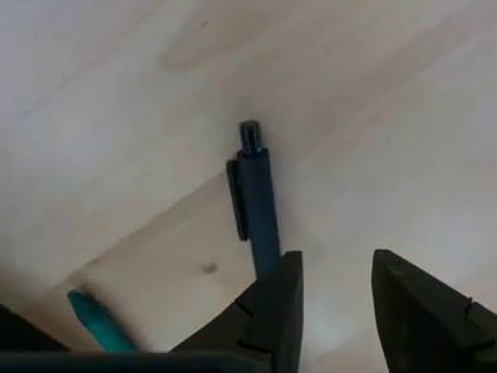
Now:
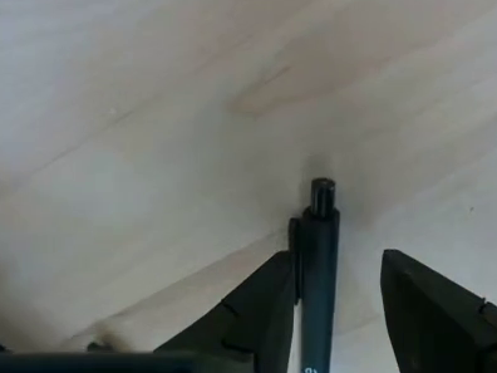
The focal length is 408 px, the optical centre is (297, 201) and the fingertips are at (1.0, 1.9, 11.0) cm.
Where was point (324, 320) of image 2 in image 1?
[270, 252]
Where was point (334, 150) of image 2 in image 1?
[255, 93]
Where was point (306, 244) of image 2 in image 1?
[242, 181]
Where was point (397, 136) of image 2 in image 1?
[309, 76]
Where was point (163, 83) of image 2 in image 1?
[100, 47]
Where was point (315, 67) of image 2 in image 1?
[228, 20]
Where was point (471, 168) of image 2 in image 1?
[380, 102]
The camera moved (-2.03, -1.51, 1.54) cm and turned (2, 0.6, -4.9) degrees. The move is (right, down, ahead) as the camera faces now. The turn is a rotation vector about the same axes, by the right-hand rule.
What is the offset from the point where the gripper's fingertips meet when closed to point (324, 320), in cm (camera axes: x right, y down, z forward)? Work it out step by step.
Same point in image 1: (270, 252)
Lens distortion: small
With the camera's turn undone = (270, 252) rotated by (-2, -0.6, 4.9) degrees = (261, 264)
Shift in x = 261 - 324 = -63 px
Pixels from centre = 261 - 297 = -36 px
Depth = (focal length × move right - pixels from centre × move ahead) / shift = (408 × (-2.03) - (-36) × 1.54) / (-63) = (-828.24 - (-55.44)) / (-63) = -772.8 / (-63) = 12.3 cm
Right of the camera = (x - centre x) × depth / focal length = (324 - 297) × 12.3 / 408 = 0.8 cm
Down from the camera = (y - centre y) × depth / focal length = (320 - 201) × 12.3 / 408 = 3.6 cm
Offset = (right, down, depth) - fingertips = (0.8, 3.6, 12.3) - (1.0, 1.9, 11.0) = (-0.2, 1.7, 1.3) cm
Would the fingertips close on that exact spot? no
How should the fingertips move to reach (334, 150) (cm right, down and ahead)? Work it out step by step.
Same point in image 1: (255, 93)
Lens distortion: small
With the camera's turn undone = (255, 93) rotated by (-2, -0.6, 4.9) degrees = (260, 105)
Shift in x = 260 - 334 = -74 px
Pixels from centre = 260 - 297 = -37 px
Depth = (focal length × move right - pixels from centre × move ahead) / shift = (408 × (-2.03) - (-37) × 1.54) / (-74) = (-828.24 - (-56.98)) / (-74) = -771.26 / (-74) = 10.4 cm
Right of the camera = (x - centre x) × depth / focal length = (334 - 297) × 10.4 / 408 = 0.9 cm
Down from the camera = (y - centre y) × depth / focal length = (150 - 201) × 10.4 / 408 = -1.3 cm
Offset = (right, down, depth) - fingertips = (0.9, -1.3, 10.4) - (1.0, 1.9, 11.0) = (-0.1, -3.2, -0.6) cm
Would the fingertips close on that exact spot? no
